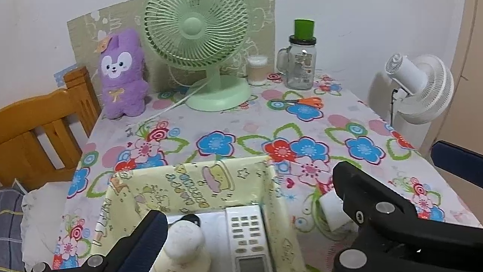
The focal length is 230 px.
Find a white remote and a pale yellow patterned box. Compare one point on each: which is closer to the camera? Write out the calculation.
White remote: pixel (251, 261), depth ≈ 23.4 cm
Pale yellow patterned box: pixel (205, 186), depth ≈ 27.0 cm
Depths: 23.4 < 27.0
Closer: white remote
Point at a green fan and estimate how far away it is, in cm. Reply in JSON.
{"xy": [195, 11], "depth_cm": 34.6}
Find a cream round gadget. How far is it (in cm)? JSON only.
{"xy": [182, 264], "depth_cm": 23.6}
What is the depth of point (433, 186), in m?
0.336
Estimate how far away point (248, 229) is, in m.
0.265
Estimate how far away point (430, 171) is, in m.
0.367
